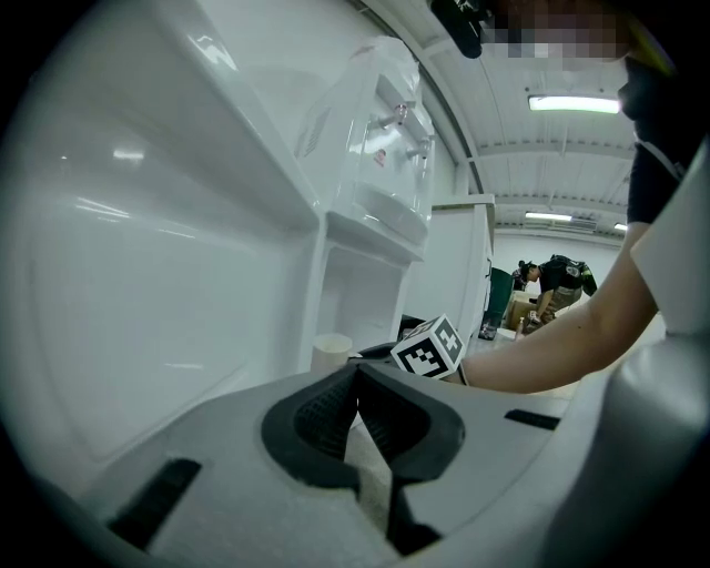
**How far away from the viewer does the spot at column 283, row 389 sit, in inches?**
Close to 2.8 in.

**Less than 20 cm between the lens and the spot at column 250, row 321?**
yes

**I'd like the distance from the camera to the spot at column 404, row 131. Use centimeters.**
Looks like 31.5 cm.

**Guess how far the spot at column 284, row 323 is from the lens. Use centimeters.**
About 17.3 cm from the camera.

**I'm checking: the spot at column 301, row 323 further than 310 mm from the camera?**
no

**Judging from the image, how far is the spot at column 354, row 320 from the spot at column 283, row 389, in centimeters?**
42.8 cm

